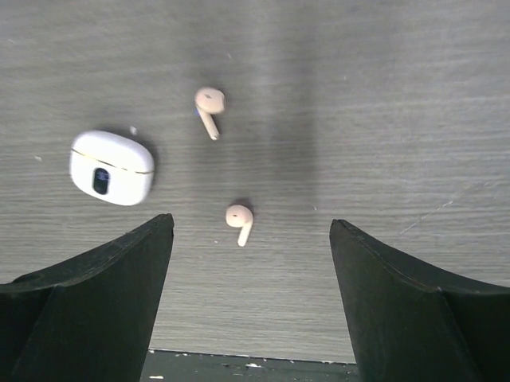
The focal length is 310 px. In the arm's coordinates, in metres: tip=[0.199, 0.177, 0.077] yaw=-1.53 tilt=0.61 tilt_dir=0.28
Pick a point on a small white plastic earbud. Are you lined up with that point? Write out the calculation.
Small white plastic earbud: pixel (240, 216)
Spot straight below the gripper: (267, 190)
Gap right in the picture ~ -0.017 m
Gap up in the picture ~ -0.016 m
Picture right, in the arm's axes = (cos(yaw), sin(yaw)) = (cos(-1.53), sin(-1.53)) = (0.041, -0.999)
Picture up, in the arm's axes = (-sin(yaw), cos(yaw)) = (0.999, 0.041)
Move = gap right * picture right + gap up * picture up = -0.017 * (0.041, -0.999) + (-0.016) * (0.999, 0.041) = (-0.017, 0.016) m
Goal = tip + move = (0.199, 0.177) + (-0.017, 0.016) = (0.182, 0.193) m
Distance to move = sqrt((-0.017)**2 + 0.016**2) = 0.023 m
Lined up (within 0.02 m)? 0.023 >= 0.02, so no
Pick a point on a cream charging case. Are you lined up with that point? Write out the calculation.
Cream charging case: pixel (110, 166)
Spot straight below the gripper: (267, 190)
Gap right in the picture ~ -0.096 m
Gap up in the picture ~ 0.018 m
Picture right, in the arm's axes = (cos(yaw), sin(yaw)) = (cos(-1.53), sin(-1.53)) = (0.041, -0.999)
Picture up, in the arm's axes = (-sin(yaw), cos(yaw)) = (0.999, 0.041)
Move = gap right * picture right + gap up * picture up = -0.096 * (0.041, -0.999) + 0.018 * (0.999, 0.041) = (0.014, 0.097) m
Goal = tip + move = (0.199, 0.177) + (0.014, 0.097) = (0.213, 0.274) m
Distance to move = sqrt(0.014**2 + 0.097**2) = 0.098 m
Lined up (within 0.02 m)? 0.098 >= 0.02, so no
